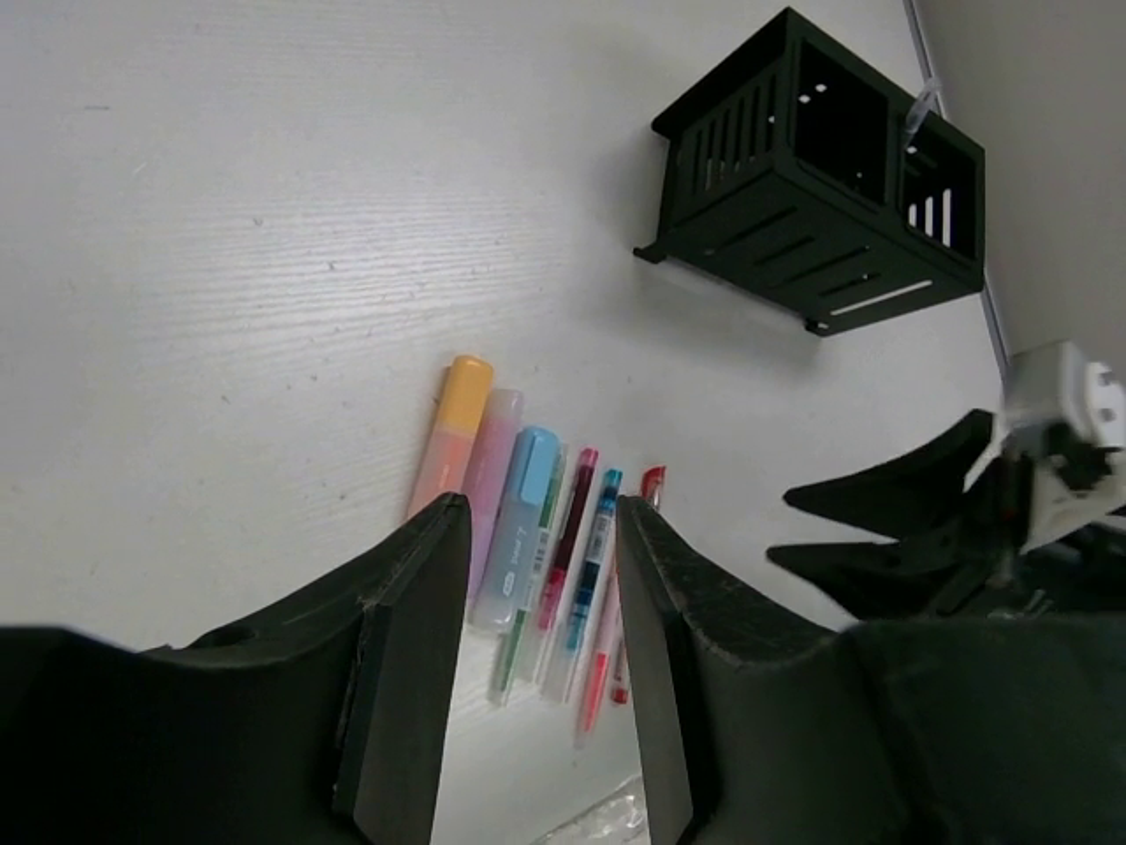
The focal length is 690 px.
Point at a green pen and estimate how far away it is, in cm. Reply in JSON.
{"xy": [511, 643], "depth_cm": 38.6}
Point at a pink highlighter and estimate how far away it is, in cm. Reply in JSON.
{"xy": [498, 430], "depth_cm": 38.4}
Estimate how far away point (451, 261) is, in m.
0.397
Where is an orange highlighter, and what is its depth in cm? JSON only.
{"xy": [467, 388], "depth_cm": 37.6}
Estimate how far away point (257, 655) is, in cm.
6.3
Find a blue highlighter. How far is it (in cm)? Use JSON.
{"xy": [537, 448], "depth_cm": 39.5}
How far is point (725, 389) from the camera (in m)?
0.490
